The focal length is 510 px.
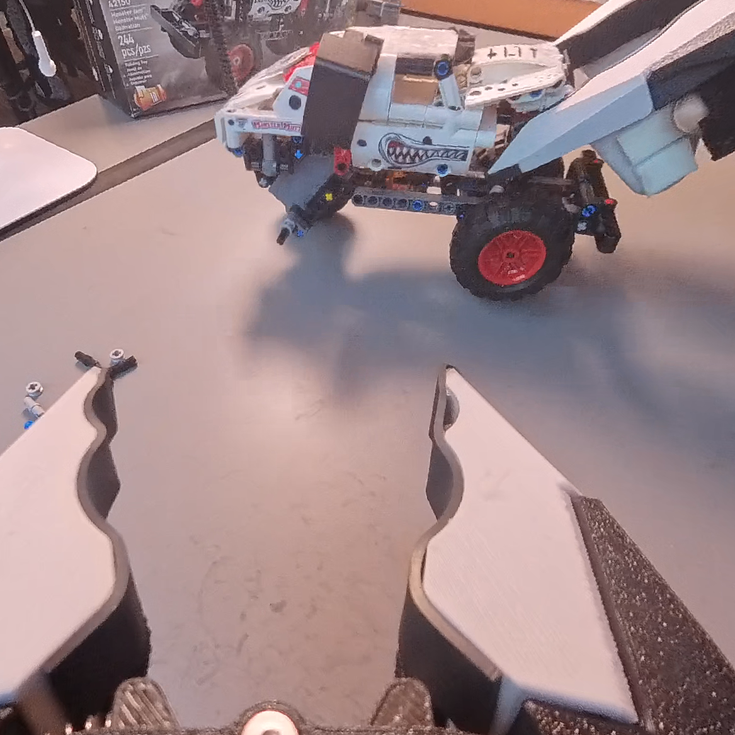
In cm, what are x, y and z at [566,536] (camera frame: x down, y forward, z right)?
(2.8, 8.6, 3.1)

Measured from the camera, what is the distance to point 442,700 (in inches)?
2.76

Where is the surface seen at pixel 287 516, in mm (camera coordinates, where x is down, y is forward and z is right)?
(63, 202, -35)

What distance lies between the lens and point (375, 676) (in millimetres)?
164

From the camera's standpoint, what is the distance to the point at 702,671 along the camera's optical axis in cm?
6.7

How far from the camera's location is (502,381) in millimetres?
262

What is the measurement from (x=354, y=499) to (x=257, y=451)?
0.162 feet

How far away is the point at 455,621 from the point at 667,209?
0.37 m

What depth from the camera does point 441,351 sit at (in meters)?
0.27

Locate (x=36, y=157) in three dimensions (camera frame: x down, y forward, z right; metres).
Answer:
(-0.175, 0.405, -0.279)

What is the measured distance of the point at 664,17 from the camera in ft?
0.88

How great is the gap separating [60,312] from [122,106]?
28.5 cm

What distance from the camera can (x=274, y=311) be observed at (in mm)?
291

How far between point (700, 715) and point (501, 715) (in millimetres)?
22

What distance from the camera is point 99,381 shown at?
114 mm

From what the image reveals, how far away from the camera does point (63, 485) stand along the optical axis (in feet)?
0.27
